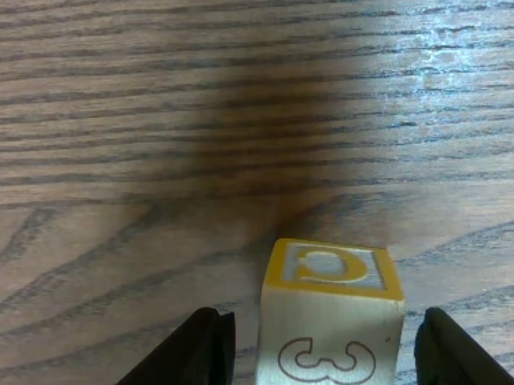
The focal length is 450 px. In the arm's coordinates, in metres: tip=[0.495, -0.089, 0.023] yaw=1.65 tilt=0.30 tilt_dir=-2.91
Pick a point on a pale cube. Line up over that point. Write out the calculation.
Pale cube: at (331, 276)
Where the gripper would land: (305, 333)
Offset right in the image ≈ 0.005 m
Offset up in the image ≈ 0.012 m
Image right, in the arm's axes = (cos(yaw), sin(yaw)) = (cos(1.65), sin(1.65)) = (-0.079, 0.997)
Image up, in the arm's axes = (-sin(yaw), cos(yaw)) = (-0.997, -0.079)
Move = offset right · image right + offset up · image up = 0.005 · (-0.079, 0.997) + 0.012 · (-0.997, -0.079) = (-0.012, 0.004) m
New position = tip + move = (0.495, -0.089) + (-0.012, 0.004) = (0.483, -0.085) m
Length of the move = √((-0.012)² + 0.004²) = 0.013 m
Lined up already (within 0.02 m)? 0.013 < 0.02, so yes
